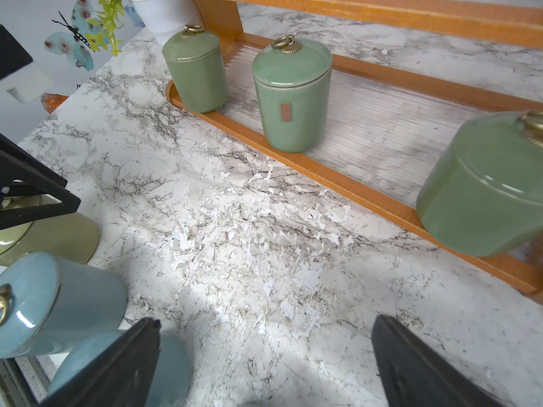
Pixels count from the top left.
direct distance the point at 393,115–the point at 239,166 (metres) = 0.21
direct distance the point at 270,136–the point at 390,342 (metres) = 0.22
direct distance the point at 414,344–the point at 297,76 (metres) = 0.20
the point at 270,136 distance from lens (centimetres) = 27
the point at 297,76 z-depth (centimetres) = 21
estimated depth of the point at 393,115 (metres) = 0.30
